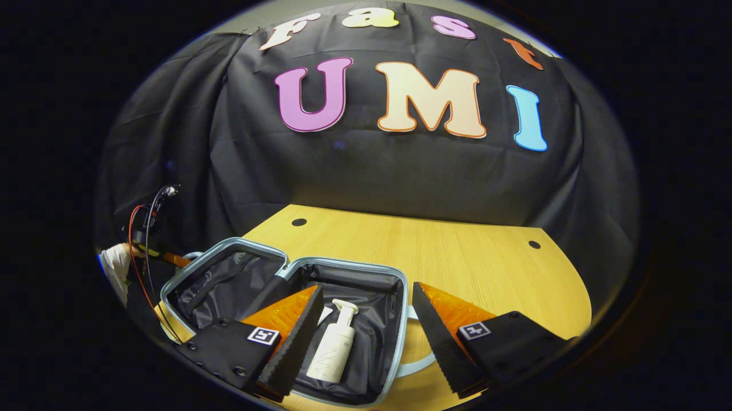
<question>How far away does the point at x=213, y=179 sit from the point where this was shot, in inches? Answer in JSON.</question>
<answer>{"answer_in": 26.5}</answer>
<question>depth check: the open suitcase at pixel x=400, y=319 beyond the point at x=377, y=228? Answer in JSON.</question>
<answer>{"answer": false}</answer>
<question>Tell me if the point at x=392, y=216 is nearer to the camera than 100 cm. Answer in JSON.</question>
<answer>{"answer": true}</answer>
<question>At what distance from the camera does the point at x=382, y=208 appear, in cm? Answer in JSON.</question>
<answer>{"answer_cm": 70.6}</answer>
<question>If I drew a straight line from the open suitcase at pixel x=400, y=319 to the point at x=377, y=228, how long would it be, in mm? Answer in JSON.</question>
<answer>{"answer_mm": 417}</answer>
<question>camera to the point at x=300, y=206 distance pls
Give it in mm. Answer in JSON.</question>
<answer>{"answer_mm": 793}</answer>
